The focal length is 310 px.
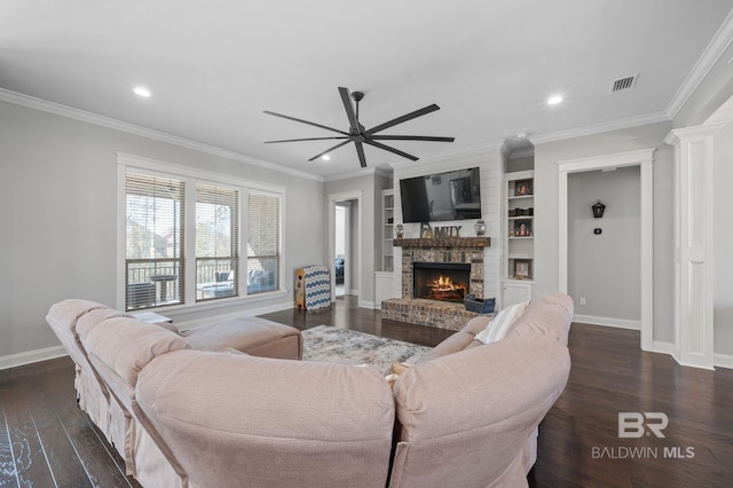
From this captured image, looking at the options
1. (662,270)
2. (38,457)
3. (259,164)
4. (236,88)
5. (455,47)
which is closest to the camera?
(38,457)

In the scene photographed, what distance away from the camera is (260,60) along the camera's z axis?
2633 millimetres

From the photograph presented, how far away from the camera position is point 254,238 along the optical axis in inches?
223

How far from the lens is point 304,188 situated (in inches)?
257

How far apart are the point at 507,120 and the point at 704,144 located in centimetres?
191

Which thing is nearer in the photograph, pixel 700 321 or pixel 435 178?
pixel 700 321

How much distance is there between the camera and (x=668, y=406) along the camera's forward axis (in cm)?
244

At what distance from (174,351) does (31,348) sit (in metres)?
3.77

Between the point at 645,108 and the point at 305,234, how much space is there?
555cm

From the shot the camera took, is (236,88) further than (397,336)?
No

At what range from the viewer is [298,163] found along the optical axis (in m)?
5.79

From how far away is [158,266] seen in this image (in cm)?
443

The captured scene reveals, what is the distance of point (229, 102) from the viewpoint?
3.39 metres

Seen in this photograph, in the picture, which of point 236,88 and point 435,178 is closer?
point 236,88

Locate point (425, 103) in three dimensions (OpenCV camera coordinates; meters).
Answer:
(0.64, -1.53, 3.39)

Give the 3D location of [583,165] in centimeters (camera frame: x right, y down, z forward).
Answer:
(289, -104, 415)

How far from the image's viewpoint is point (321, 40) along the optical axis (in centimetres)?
238

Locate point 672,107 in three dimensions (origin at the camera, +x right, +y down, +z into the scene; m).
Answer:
(3.37, -1.50, 3.43)

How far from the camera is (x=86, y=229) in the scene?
3.72 m

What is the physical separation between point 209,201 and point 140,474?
412 cm

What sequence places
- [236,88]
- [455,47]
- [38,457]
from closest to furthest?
[38,457] < [455,47] < [236,88]

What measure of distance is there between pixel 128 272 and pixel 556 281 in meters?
5.76

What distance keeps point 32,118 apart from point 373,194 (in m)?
4.78
